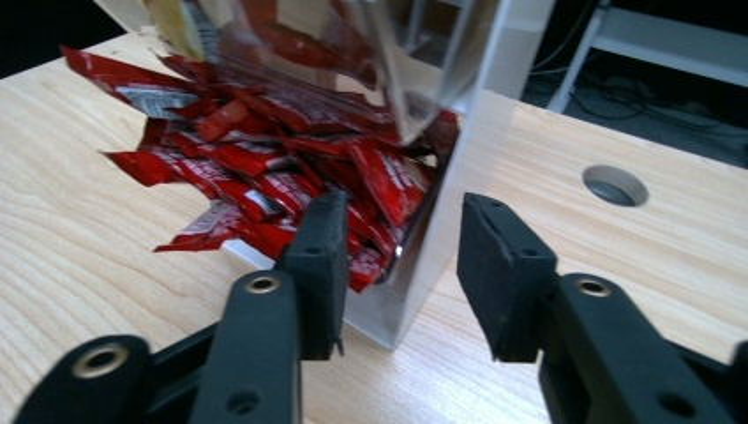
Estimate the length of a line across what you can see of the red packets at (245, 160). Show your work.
Physical size: about 5.5 cm
Edge pixels: (230, 240), (262, 80)
Apparent size = sqrt((262 - 230)^2 + (240 - 80)^2) = 163 px
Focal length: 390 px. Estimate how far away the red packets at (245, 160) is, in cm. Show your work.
Depth = focal length * physical size / apparent size = 390 * 5.5 / 163 = 13.2 cm
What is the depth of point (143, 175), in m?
0.148
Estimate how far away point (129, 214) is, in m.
0.261
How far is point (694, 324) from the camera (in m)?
0.221
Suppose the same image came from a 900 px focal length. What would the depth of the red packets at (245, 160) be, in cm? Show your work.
Depth = focal length * physical size / apparent size = 900 * 5.5 / 163 = 30.4 cm
